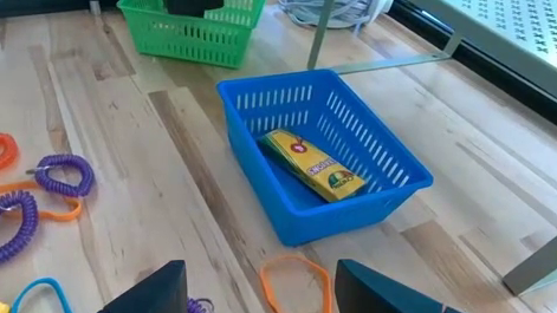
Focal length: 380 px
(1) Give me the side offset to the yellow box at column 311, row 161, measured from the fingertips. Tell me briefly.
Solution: That's 0.056 m right.
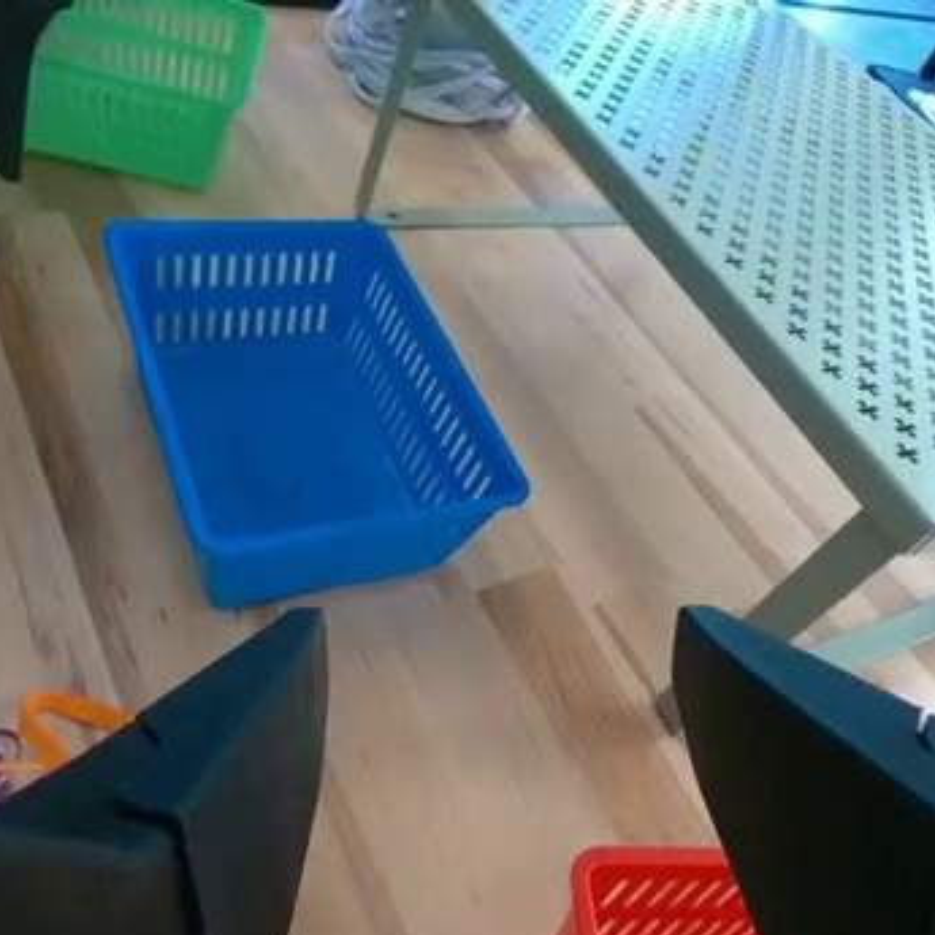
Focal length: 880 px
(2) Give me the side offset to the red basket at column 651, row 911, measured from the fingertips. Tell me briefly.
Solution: That's 0.049 m right.
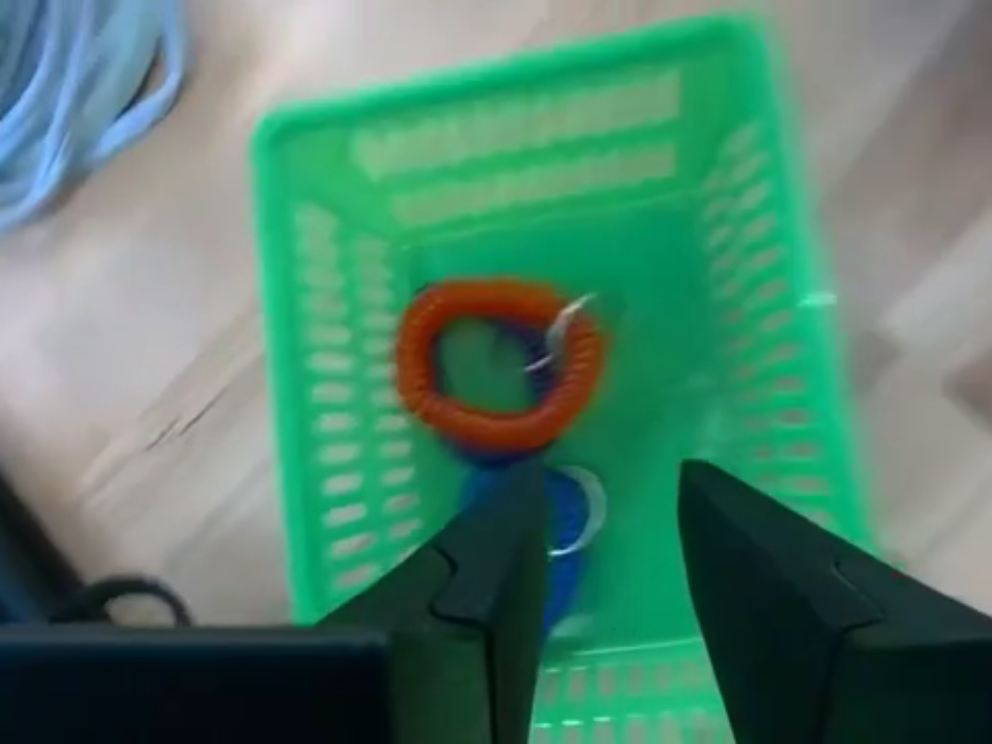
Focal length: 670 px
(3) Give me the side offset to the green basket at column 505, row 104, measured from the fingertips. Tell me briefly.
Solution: That's 0.020 m left.
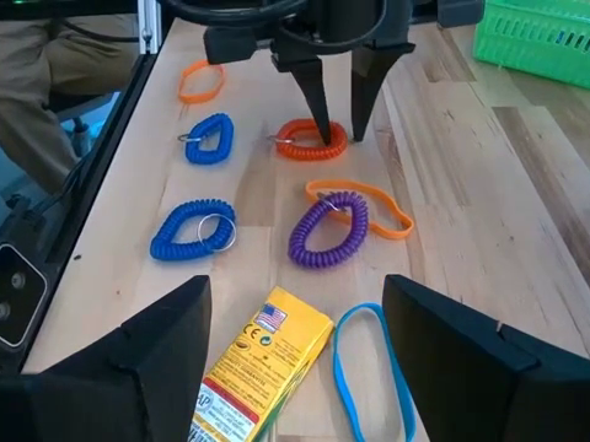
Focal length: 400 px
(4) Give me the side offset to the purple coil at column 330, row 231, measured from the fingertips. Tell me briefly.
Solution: That's 0.030 m right.
